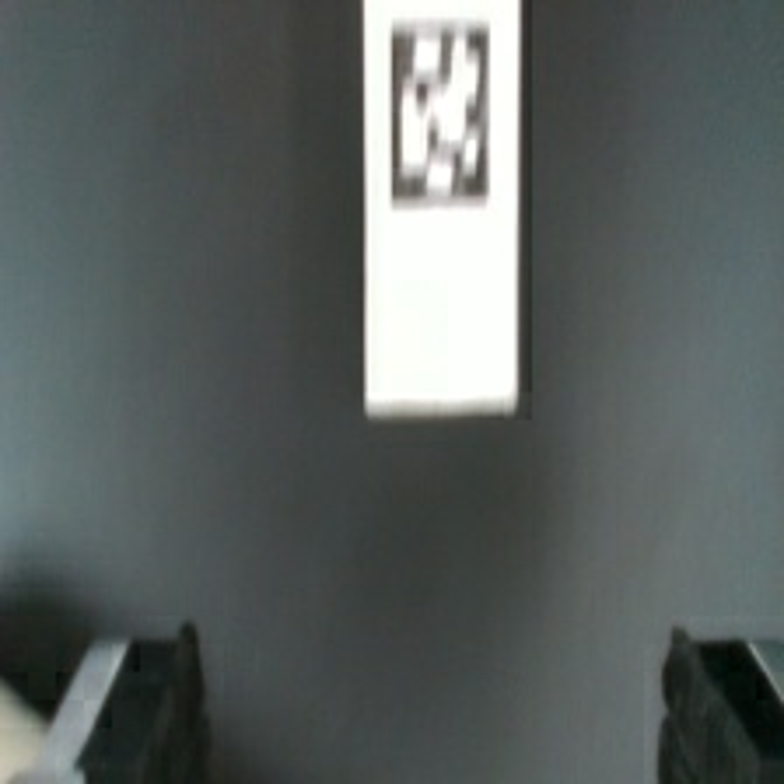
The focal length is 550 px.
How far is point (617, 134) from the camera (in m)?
0.141
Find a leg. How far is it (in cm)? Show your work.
Pixel: (446, 299)
Opposite edges: (365, 210), (519, 210)
Size in pixels = 519 - 365 = 154 px
Physical size: about 3.0 cm
Distance = focal length * physical size / size in pixels = 550 * 3.0 / 154 = 10.7 cm
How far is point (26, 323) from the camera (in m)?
0.137
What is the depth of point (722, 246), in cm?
14.2
